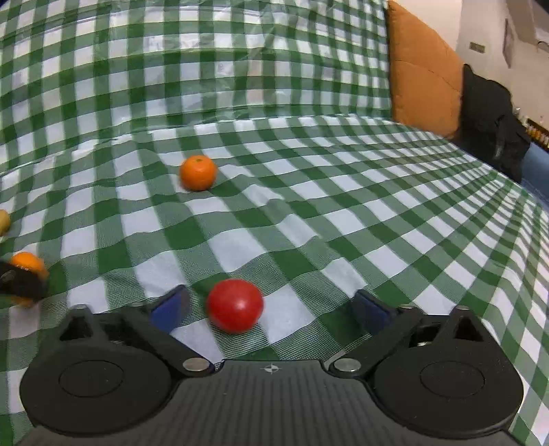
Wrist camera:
If I'm looking through this camera, how far away is the orange cushion near (422,69) (inches)?
Answer:
21.3
camera to the spot at (352,286) distance pls
In inches, please.
Answer:
6.6
How far does the red tomato near (235,305) lie from the point of view of this shot (inches)?
Answer:
5.0
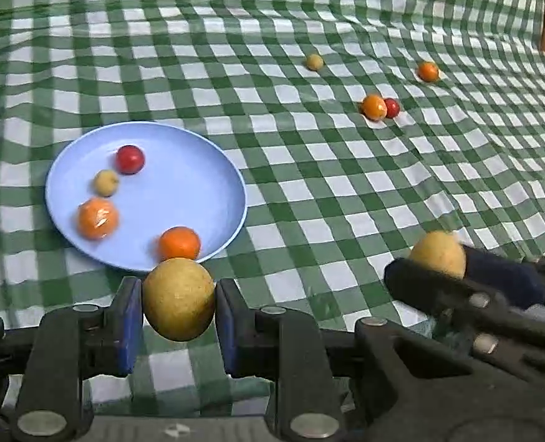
If I'm looking through this camera, how far away is the yellow-brown round fruit near (178,299) (inches)?
Answer:
5.1
camera to the red fruit near (130,159) distance pls
In inches, please.
Answer:
17.9
How far does the spot at (227,188) lie from the point of view of this shot (inches)?
Answer:
18.8
